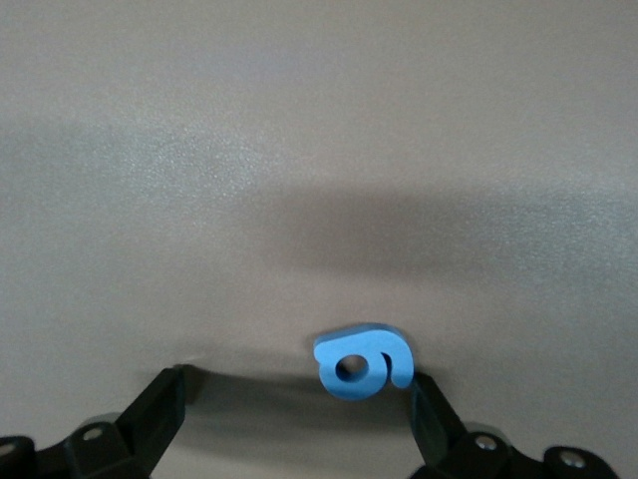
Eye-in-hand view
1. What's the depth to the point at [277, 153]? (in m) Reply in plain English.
Somewhere near 0.135 m.
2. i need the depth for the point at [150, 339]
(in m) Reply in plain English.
Around 0.145 m.
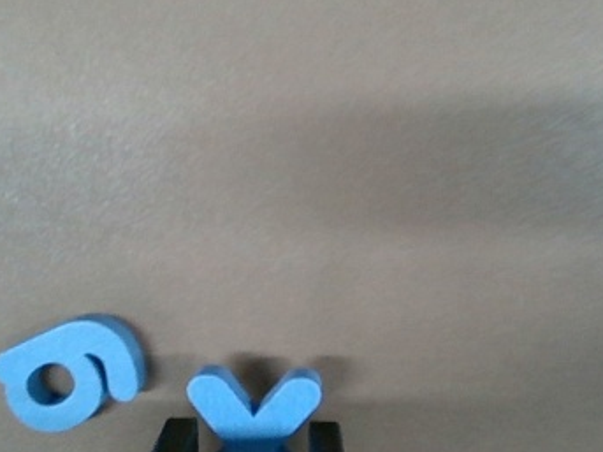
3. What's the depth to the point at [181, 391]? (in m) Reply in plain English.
Somewhere near 0.170 m.
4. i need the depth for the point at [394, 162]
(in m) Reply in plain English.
Around 0.163 m.
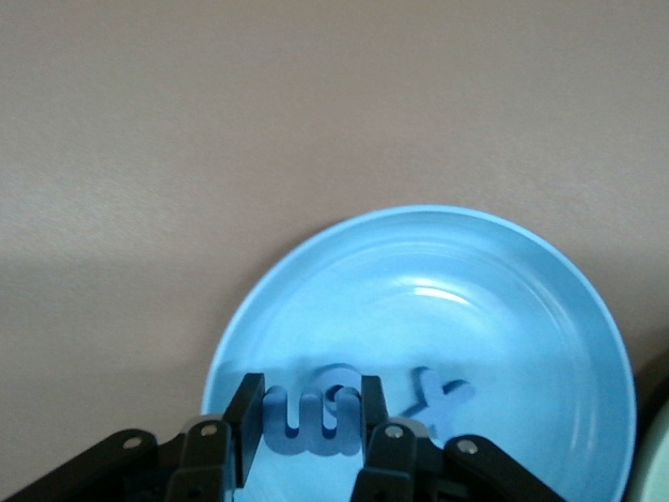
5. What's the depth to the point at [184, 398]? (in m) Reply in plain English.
Somewhere near 0.201 m.
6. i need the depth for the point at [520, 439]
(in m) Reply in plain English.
Around 0.209 m.
